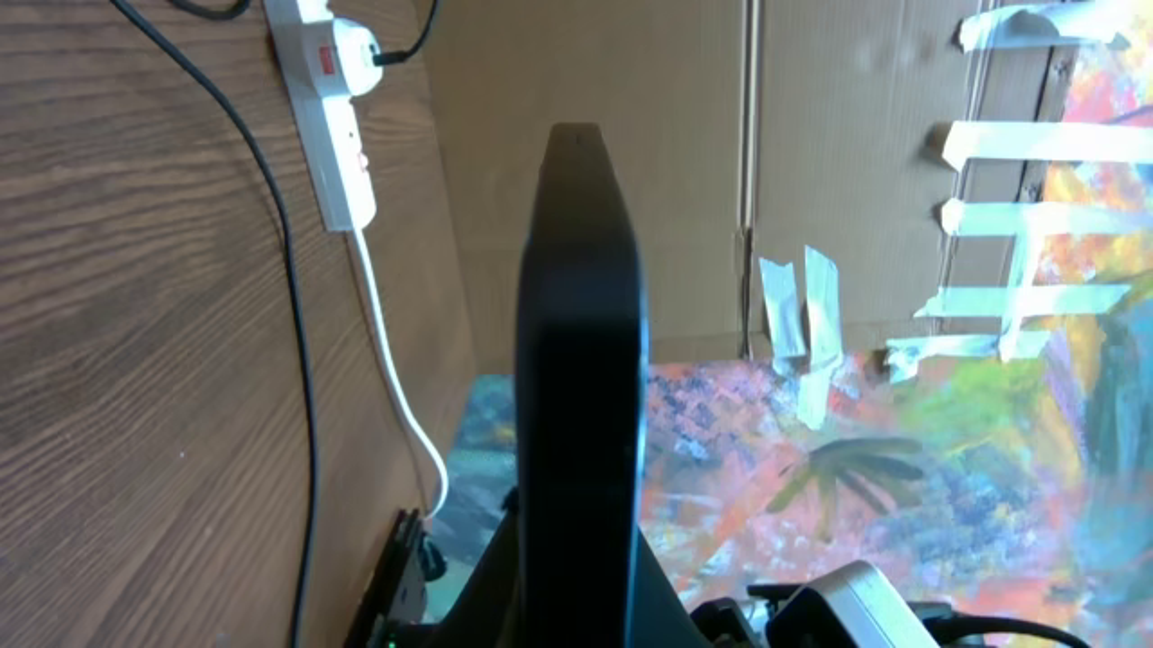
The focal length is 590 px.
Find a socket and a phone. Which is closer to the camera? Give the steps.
Socket: at (334, 125), depth ~ 43.8 cm
Phone: at (581, 342), depth ~ 5.0 cm
Comparison: 5.0 < 43.8
Answer: phone
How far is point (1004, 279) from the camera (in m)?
0.94
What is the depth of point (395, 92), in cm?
66.0
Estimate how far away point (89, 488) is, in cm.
24.1
